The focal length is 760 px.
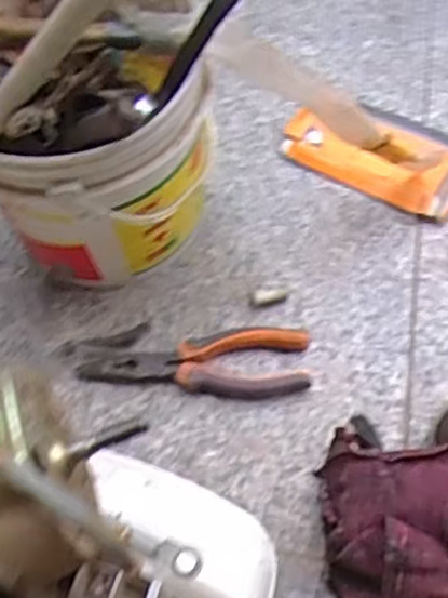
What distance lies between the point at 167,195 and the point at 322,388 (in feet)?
0.625

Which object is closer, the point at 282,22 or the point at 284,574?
the point at 284,574

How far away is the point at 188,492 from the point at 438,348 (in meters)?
0.228

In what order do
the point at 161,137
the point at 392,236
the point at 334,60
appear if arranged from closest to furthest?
the point at 161,137 < the point at 392,236 < the point at 334,60

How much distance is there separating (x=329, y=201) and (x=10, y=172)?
29.7cm

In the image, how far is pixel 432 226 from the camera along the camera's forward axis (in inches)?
25.52

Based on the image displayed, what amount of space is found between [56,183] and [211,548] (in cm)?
25.9

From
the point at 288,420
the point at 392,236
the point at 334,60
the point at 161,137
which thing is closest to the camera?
the point at 161,137

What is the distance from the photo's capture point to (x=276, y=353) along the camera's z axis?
60.3 centimetres

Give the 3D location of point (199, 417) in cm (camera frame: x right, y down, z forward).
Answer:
(-1.9, 9.2, 58.4)

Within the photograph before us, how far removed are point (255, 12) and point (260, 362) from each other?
37.1cm

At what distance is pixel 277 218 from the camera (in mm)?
660

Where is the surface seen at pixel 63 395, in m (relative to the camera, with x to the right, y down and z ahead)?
(-0.128, 0.076, 0.595)

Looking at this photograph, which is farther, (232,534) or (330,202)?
(330,202)

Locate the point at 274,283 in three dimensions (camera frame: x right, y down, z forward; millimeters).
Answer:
(42, -12, 628)

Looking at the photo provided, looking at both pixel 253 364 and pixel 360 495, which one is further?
pixel 253 364

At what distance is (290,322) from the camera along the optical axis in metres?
0.616

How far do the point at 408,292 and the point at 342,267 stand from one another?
0.057m

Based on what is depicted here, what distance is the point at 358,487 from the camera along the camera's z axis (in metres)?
0.509

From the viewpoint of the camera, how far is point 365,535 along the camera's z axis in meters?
0.498

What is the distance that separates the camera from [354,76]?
72.6 centimetres

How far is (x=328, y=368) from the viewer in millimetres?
598

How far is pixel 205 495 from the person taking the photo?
0.527 m
